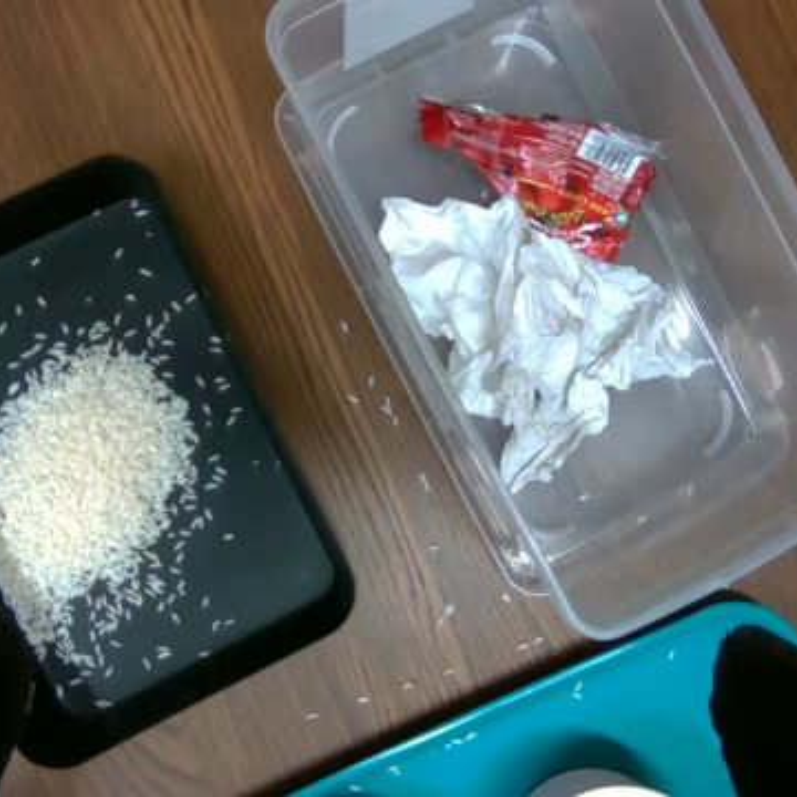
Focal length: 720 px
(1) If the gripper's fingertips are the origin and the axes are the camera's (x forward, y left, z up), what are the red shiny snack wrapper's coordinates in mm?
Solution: 292, -110, 159
